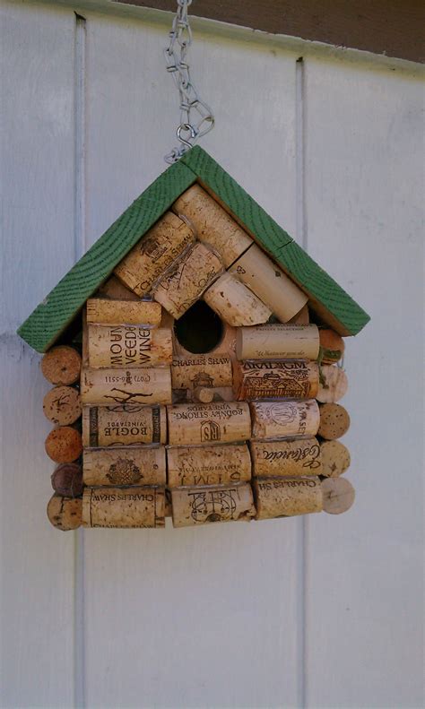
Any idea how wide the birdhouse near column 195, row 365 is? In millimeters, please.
183 mm

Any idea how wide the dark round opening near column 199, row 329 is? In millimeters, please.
27 mm

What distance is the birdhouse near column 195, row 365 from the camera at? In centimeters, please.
47.1 cm

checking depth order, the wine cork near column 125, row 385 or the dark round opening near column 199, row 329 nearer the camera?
the wine cork

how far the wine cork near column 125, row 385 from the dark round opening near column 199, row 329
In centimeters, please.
8.4 cm

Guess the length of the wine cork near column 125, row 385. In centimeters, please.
4.4 cm

